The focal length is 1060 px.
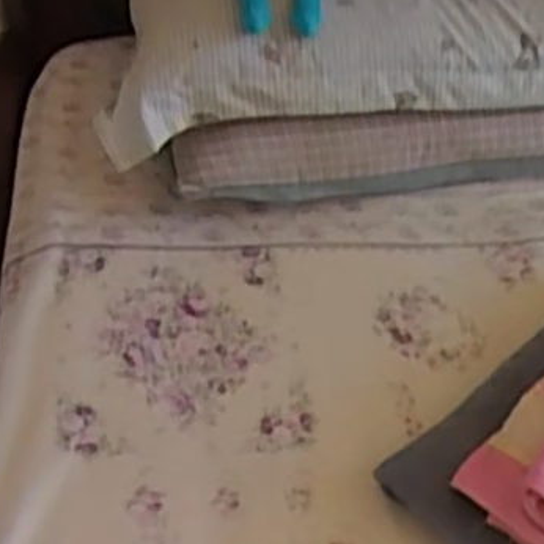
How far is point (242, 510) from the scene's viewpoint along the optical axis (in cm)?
95.6

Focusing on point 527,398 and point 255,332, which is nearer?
point 527,398

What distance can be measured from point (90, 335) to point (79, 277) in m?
0.097

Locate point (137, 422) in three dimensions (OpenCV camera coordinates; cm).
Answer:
(-13.1, 14.6, 103.8)

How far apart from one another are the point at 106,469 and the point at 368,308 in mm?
321

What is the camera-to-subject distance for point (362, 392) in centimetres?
104.7

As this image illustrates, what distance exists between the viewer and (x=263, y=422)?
1.027 metres

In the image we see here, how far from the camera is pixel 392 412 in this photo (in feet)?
3.352

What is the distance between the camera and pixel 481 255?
115.8 cm

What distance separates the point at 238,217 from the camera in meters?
1.217

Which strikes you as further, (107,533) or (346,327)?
(346,327)

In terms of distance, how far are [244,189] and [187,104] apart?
0.404 ft

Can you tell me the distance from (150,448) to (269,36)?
1.437 feet

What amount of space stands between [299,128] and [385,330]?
0.248m

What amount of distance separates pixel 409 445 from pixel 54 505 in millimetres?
328

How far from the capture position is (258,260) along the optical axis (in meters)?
1.182

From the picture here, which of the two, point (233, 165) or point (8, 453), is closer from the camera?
point (8, 453)

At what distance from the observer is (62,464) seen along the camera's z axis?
100.7 centimetres

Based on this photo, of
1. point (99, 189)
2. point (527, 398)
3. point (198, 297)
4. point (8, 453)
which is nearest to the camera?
point (527, 398)

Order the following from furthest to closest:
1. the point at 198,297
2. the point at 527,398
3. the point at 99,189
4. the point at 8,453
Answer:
the point at 99,189, the point at 198,297, the point at 8,453, the point at 527,398

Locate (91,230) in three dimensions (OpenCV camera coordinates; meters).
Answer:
(-0.207, -0.048, 1.228)

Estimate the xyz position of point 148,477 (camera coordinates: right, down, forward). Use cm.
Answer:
(-11.4, 19.0, 98.4)

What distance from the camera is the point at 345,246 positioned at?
119.7 cm
